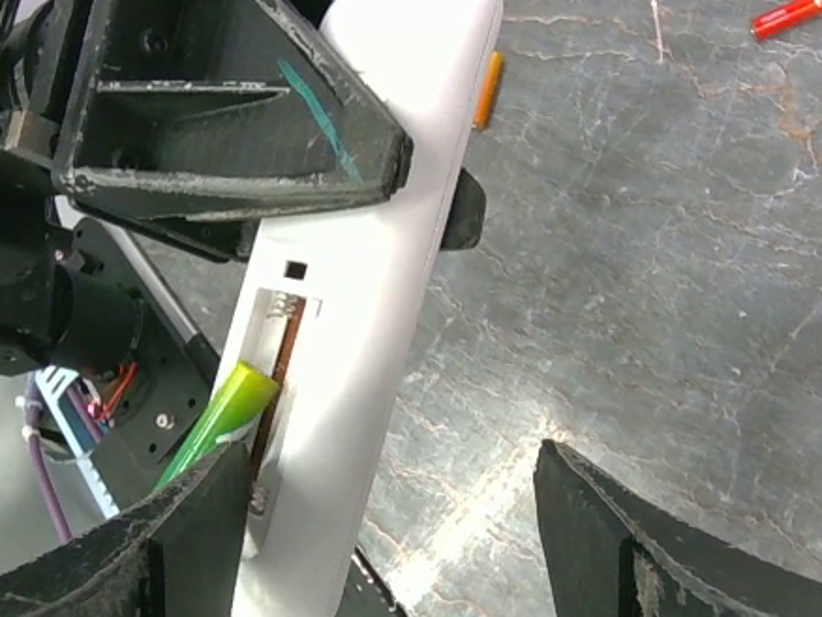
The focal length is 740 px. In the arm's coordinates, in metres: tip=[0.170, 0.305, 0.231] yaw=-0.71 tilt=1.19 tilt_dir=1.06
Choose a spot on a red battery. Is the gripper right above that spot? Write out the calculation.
Red battery: pixel (798, 8)
Where the gripper would land: (389, 458)
Gap right in the picture ≈ 0.111 m
Gap up in the picture ≈ 0.226 m
Picture right, in the arm's axes = (cos(yaw), sin(yaw)) = (cos(-0.71), sin(-0.71)) = (0.758, -0.652)
Picture up, in the arm's axes = (-sin(yaw), cos(yaw)) = (0.652, 0.758)
Move = gap right × picture right + gap up × picture up = 0.111 × (0.758, -0.652) + 0.226 × (0.652, 0.758) = (0.231, 0.099) m
New position = tip + move = (0.170, 0.305) + (0.231, 0.099) = (0.401, 0.404) m
Length of the move = √(0.231² + 0.099²) = 0.251 m
Lined up (within 0.02 m)? 0.251 ≥ 0.02, so no
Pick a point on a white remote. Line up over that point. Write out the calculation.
White remote: pixel (368, 255)
Where the gripper would land: (389, 458)
Gap right in the picture ≈ 0.004 m
Gap up in the picture ≈ 0.039 m
Picture right, in the arm's axes = (cos(yaw), sin(yaw)) = (cos(-0.71), sin(-0.71)) = (0.758, -0.652)
Picture up, in the arm's axes = (-sin(yaw), cos(yaw)) = (0.652, 0.758)
Move = gap right × picture right + gap up × picture up = 0.004 × (0.758, -0.652) + 0.039 × (0.652, 0.758) = (0.028, 0.027) m
New position = tip + move = (0.170, 0.305) + (0.028, 0.027) = (0.198, 0.332) m
Length of the move = √(0.028² + 0.027²) = 0.039 m
Already lined up (within 0.02 m)? 0.039 ≥ 0.02, so no
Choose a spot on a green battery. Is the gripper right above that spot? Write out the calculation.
Green battery: pixel (229, 417)
Where the gripper would land: (389, 458)
Gap right in the picture ≈ -0.026 m
Gap up in the picture ≈ 0.009 m
Picture right, in the arm's axes = (cos(yaw), sin(yaw)) = (cos(-0.71), sin(-0.71)) = (0.758, -0.652)
Picture up, in the arm's axes = (-sin(yaw), cos(yaw)) = (0.652, 0.758)
Move = gap right × picture right + gap up × picture up = -0.026 × (0.758, -0.652) + 0.009 × (0.652, 0.758) = (-0.014, 0.024) m
New position = tip + move = (0.170, 0.305) + (-0.014, 0.024) = (0.156, 0.329) m
Length of the move = √((-0.014)² + 0.024²) = 0.028 m
Lined up (within 0.02 m)? 0.028 ≥ 0.02, so no
